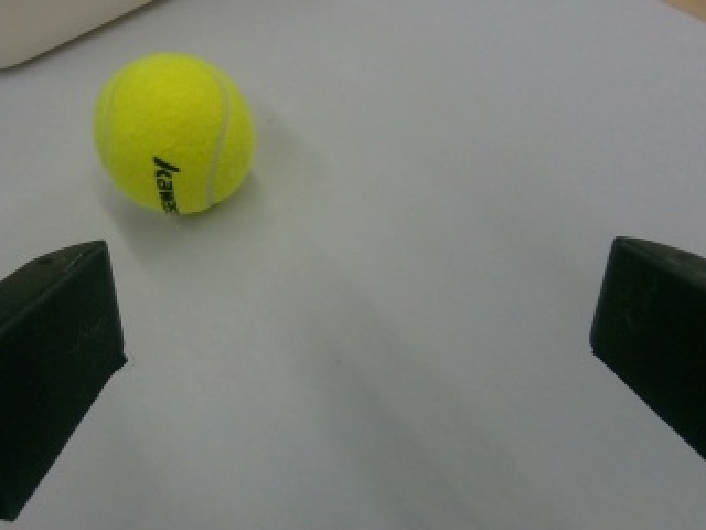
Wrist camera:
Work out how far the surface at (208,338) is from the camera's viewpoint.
19.2 centimetres
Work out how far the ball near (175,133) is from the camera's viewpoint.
17.3 centimetres
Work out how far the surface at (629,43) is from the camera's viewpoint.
28.7 centimetres
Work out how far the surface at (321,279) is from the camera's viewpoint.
20.7 centimetres
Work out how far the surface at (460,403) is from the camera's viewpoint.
18.1 centimetres
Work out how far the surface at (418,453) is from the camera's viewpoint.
17.2 centimetres
